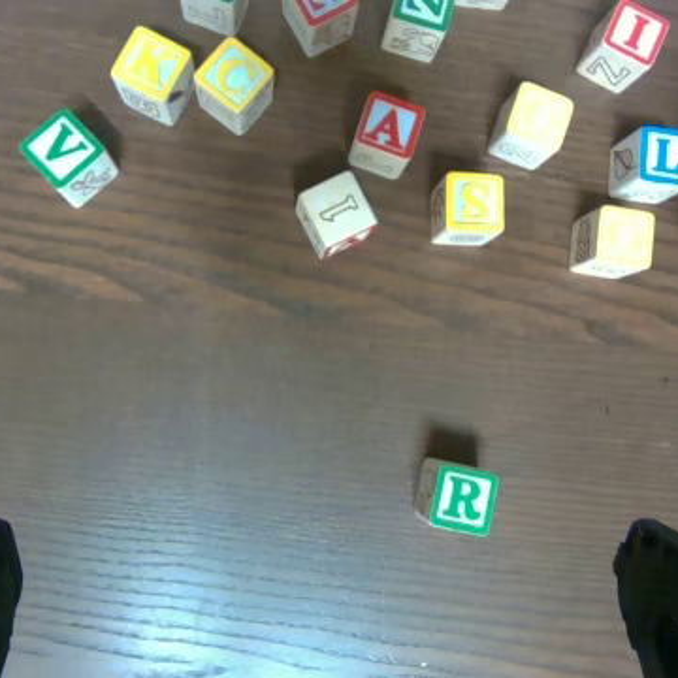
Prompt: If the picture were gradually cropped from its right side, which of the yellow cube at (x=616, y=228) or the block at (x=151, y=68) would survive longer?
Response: the block

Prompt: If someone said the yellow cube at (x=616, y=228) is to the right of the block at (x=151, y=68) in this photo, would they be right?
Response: yes

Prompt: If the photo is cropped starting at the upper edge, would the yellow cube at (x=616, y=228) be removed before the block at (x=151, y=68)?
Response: no

